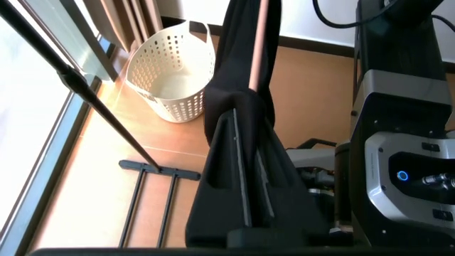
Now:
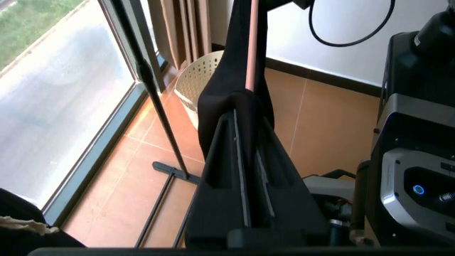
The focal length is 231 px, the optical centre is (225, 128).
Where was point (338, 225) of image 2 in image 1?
[316, 194]
